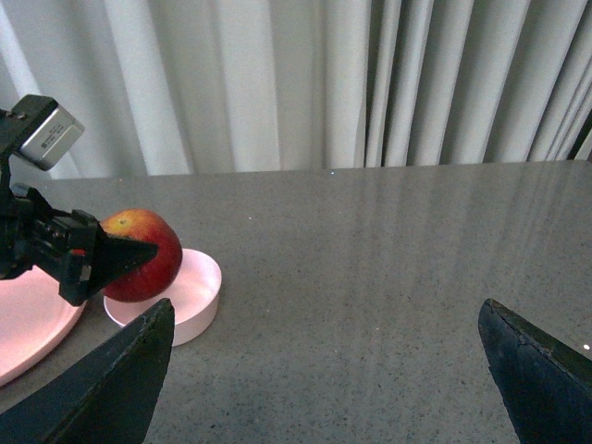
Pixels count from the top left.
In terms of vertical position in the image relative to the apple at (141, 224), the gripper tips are further down.
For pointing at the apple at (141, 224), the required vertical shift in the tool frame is down.
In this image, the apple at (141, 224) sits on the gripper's left.
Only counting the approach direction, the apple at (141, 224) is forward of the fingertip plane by 212 mm.
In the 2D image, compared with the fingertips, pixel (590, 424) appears lower.
